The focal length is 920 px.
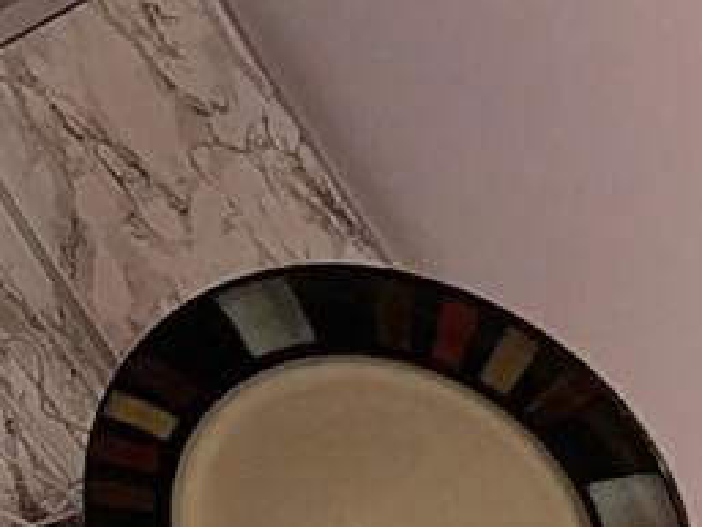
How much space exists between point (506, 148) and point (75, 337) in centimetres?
36.9

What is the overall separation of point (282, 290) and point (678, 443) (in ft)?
2.13

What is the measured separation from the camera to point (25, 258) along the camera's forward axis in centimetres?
54.2

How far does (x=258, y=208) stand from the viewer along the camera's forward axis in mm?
713

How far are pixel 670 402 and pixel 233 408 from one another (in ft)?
1.95

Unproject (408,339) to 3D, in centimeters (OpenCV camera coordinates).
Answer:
(1.8, 2.4, 29.0)

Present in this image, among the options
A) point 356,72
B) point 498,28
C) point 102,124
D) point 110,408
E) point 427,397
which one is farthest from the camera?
point 356,72

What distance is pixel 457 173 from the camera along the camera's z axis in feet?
2.49

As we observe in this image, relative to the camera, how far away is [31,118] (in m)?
0.57

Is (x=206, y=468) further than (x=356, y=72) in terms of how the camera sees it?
No

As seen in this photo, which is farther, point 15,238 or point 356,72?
point 356,72

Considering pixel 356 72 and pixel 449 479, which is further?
pixel 356 72

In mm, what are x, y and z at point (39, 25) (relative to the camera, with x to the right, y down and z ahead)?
(-217, -154, 594)

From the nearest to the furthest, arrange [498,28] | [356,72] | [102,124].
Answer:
[102,124] < [498,28] < [356,72]

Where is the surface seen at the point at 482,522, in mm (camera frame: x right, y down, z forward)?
(43, 89, 307)

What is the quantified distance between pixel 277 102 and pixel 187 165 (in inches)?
5.11

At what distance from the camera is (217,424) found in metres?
0.32

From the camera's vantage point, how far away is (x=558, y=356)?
10.79 inches

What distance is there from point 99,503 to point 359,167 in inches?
19.91

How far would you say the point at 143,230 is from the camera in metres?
0.62

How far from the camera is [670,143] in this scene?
2.180 feet

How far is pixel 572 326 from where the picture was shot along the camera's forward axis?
31.43 inches

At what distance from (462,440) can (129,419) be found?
4.65 inches
